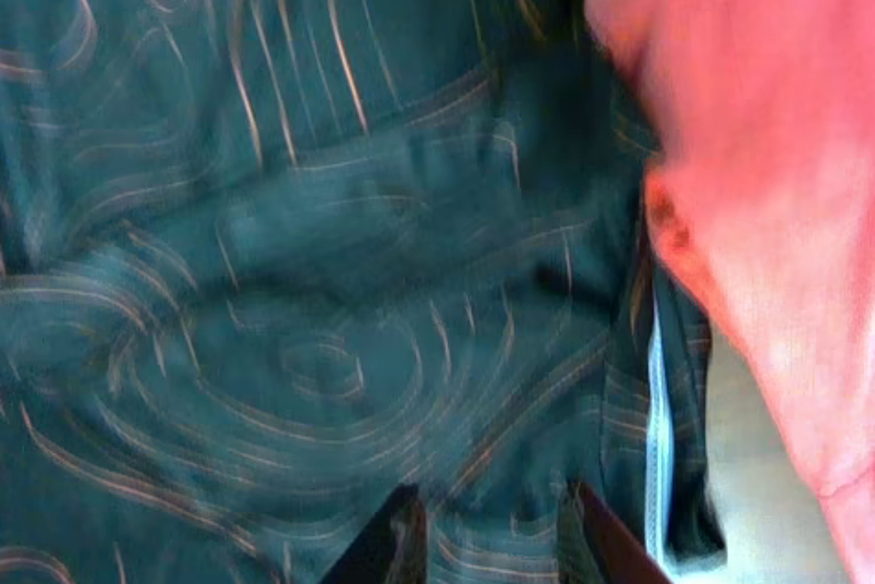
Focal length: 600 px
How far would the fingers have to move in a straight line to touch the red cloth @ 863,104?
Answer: The fingertips are 16.0 cm from the red cloth @ 863,104.
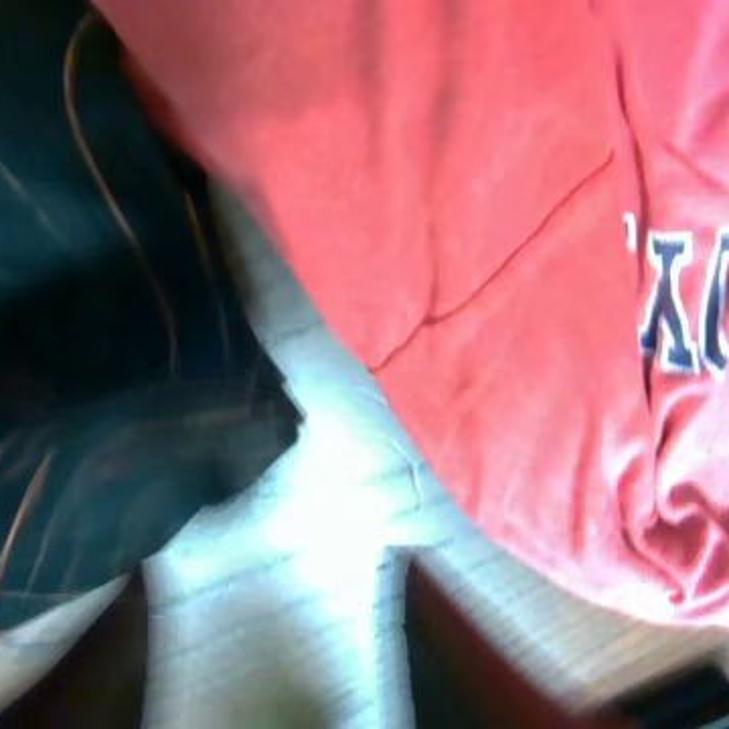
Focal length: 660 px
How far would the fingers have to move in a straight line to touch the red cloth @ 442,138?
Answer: The fingertips are 10.9 cm from the red cloth @ 442,138.
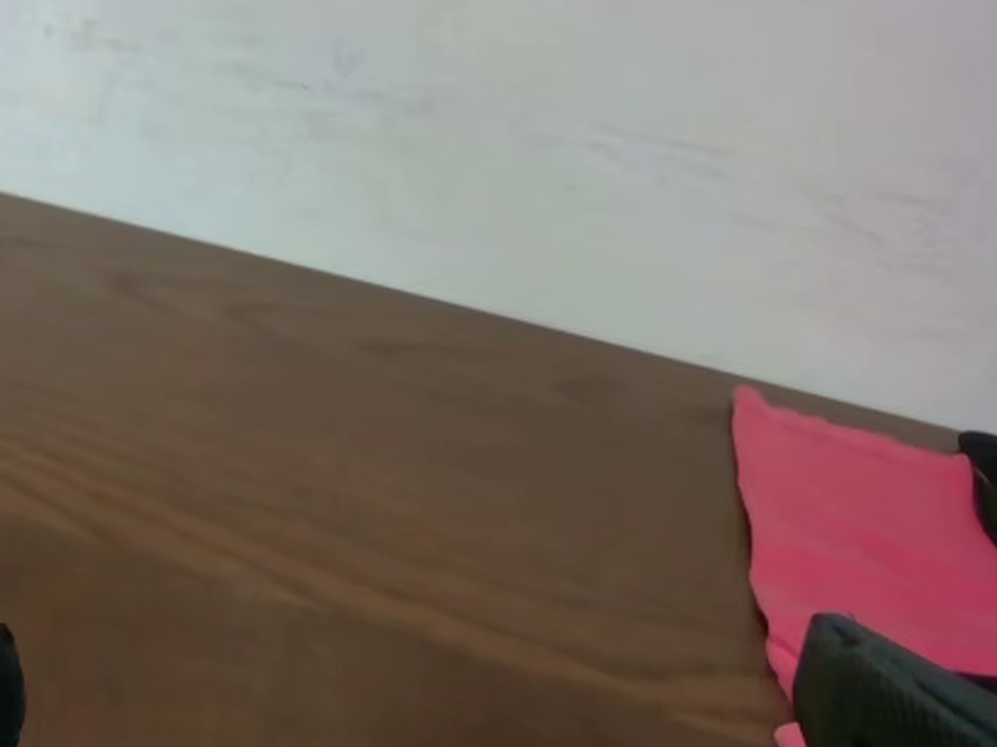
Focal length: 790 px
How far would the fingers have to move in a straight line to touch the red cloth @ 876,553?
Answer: The fingertips are 40.2 cm from the red cloth @ 876,553.
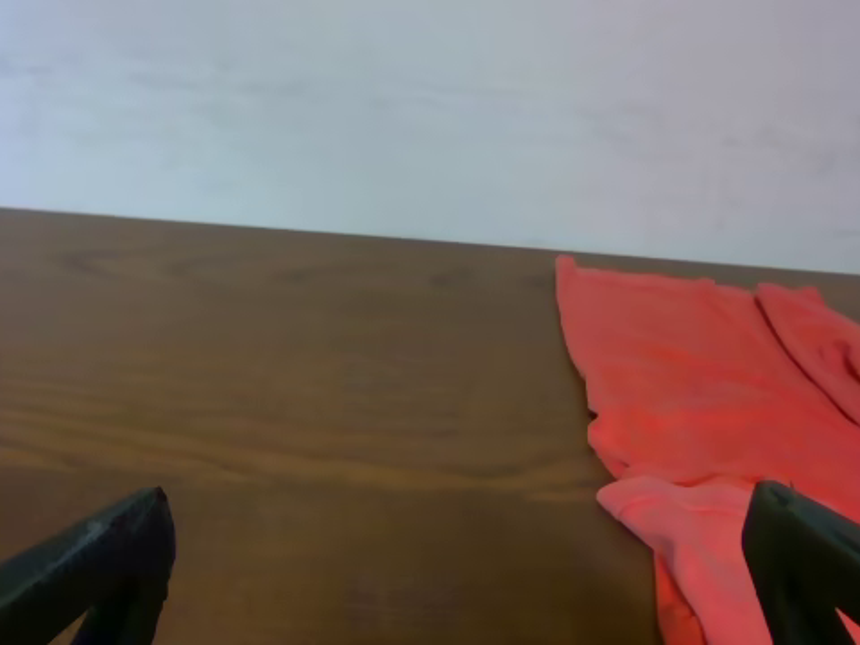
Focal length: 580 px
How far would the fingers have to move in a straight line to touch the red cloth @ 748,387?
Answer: The fingertips are 38.2 cm from the red cloth @ 748,387.
